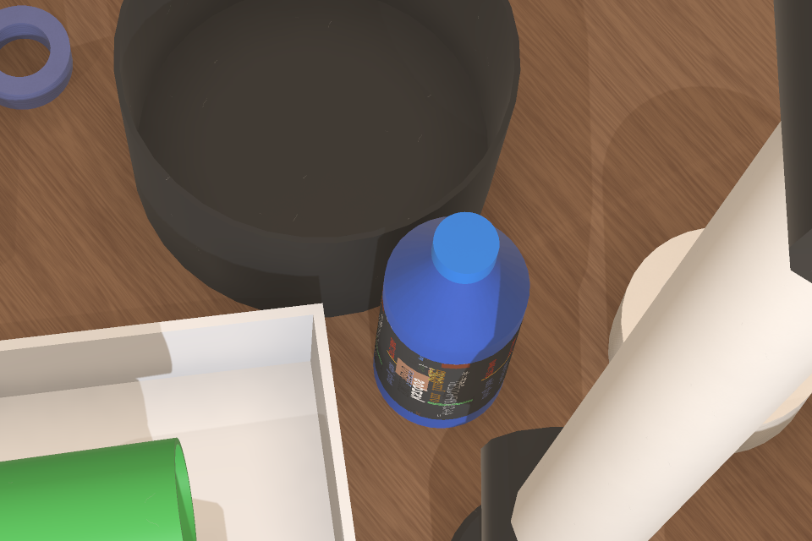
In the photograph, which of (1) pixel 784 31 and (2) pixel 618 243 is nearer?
(1) pixel 784 31

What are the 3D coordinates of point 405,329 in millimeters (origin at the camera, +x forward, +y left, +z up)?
(1092, 0, -27)

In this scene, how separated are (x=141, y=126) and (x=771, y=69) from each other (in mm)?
347

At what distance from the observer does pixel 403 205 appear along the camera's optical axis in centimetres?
124.2

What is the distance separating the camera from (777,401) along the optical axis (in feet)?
2.580

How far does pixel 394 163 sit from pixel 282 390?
140mm

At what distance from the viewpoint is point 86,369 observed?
3.843ft

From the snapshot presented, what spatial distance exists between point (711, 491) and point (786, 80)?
1.983 ft

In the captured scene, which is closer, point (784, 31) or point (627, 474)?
point (784, 31)

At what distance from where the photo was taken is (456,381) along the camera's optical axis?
1.131 m

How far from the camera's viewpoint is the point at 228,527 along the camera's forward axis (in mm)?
1176

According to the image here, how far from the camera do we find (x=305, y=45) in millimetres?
1272

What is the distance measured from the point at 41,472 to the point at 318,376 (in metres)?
0.160

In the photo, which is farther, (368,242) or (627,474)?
(368,242)

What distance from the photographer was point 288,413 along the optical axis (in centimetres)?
119.9

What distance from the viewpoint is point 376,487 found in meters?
1.191

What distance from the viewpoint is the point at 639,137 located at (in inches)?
49.93

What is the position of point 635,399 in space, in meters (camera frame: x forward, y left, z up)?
(0.822, -0.081, -0.045)

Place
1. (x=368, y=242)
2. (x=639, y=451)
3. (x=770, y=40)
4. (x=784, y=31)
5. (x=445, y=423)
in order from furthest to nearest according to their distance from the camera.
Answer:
(x=770, y=40)
(x=445, y=423)
(x=368, y=242)
(x=639, y=451)
(x=784, y=31)

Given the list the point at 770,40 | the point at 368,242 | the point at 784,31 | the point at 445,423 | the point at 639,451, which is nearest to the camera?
the point at 784,31

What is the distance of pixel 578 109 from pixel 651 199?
0.065 m

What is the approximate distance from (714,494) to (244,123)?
1.040 feet

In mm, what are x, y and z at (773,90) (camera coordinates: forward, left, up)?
(1283, -202, 99)
